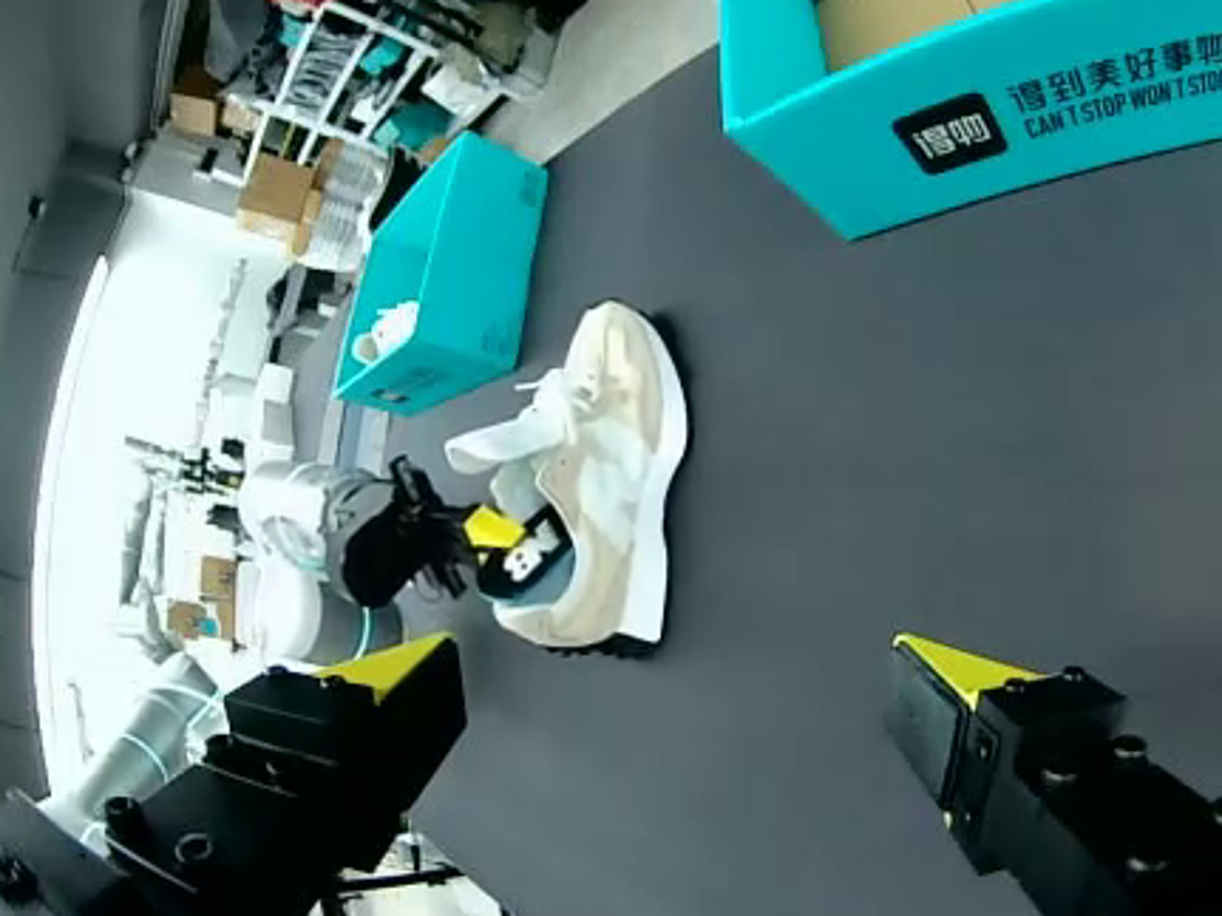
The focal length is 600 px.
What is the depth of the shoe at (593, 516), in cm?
45.8
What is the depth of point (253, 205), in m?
2.135
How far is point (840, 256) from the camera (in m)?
0.402
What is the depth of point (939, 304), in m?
0.343
